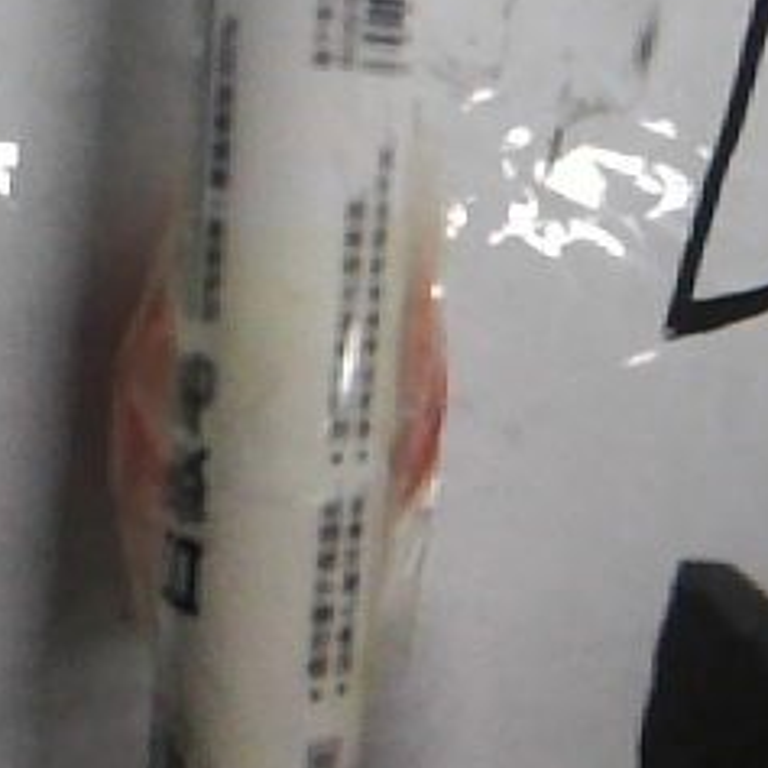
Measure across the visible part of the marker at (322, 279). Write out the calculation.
True size ≈ 1.6 cm
Edge pixels: (178, 271), (408, 285)
Size in pixels = √((408 − 178)² + (285 − 271)²) = 230 px
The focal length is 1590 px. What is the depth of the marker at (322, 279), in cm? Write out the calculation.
Depth = focal length × true size / size in pixels = 1590 × 1.6 / 230 = 11.1 cm
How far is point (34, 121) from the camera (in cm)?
12.4
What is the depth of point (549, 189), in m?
0.149
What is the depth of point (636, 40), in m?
0.150
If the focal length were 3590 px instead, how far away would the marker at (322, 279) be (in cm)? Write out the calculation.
Depth = focal length × true size / size in pixels = 3590 × 1.6 / 230 = 25.0 cm
